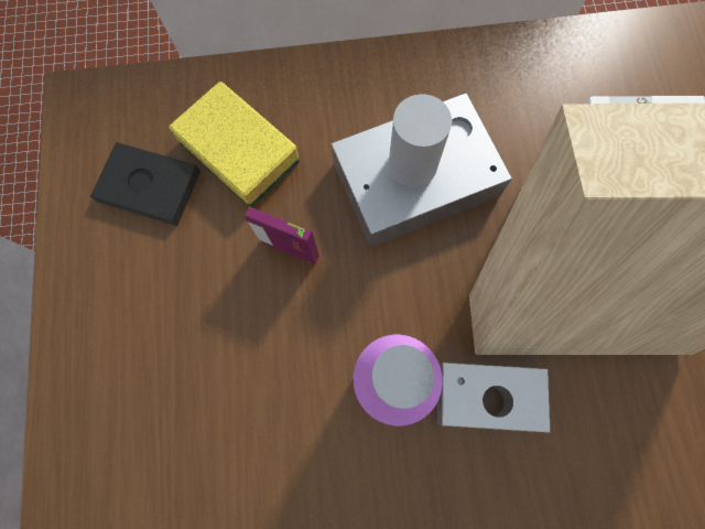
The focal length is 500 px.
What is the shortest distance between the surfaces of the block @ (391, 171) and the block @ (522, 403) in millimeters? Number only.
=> 102
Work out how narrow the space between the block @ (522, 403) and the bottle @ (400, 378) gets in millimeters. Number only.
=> 10
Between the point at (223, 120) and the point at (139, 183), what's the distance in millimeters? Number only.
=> 84
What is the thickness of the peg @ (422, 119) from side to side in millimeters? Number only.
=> 37
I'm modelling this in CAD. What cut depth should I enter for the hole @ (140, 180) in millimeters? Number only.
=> 3
